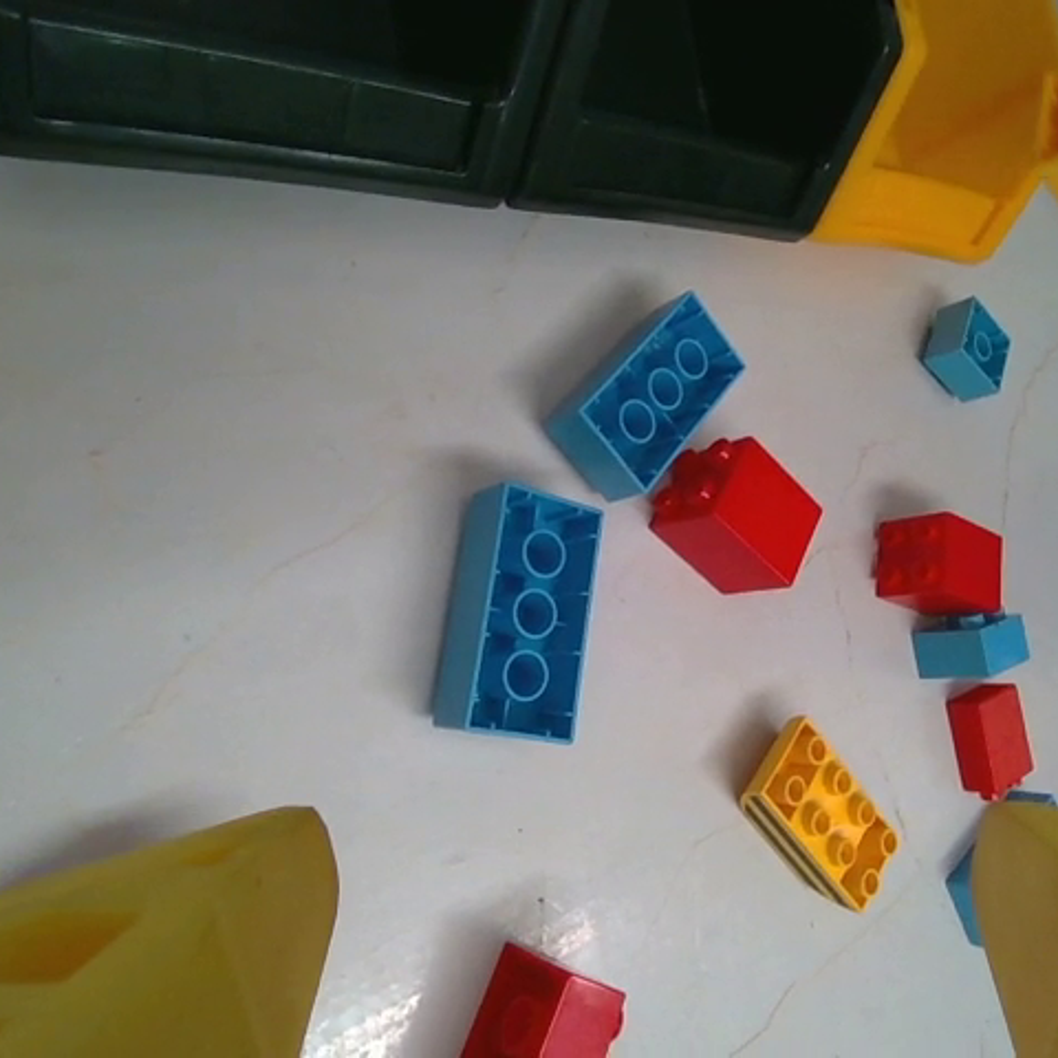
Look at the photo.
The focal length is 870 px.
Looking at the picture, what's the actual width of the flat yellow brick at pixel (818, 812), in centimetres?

4cm

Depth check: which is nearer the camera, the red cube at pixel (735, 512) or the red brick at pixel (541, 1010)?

the red brick

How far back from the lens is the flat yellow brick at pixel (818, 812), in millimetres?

277mm

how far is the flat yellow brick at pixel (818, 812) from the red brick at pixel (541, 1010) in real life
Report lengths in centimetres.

11cm

